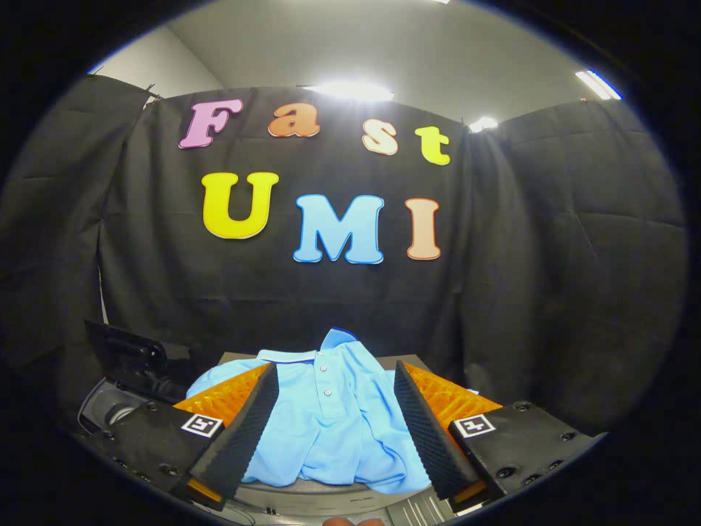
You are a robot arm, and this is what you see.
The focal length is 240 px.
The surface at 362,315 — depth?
98.1 centimetres
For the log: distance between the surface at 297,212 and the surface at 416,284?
61.2 centimetres
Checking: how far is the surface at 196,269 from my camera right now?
82.4 centimetres
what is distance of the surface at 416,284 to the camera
101.4 centimetres
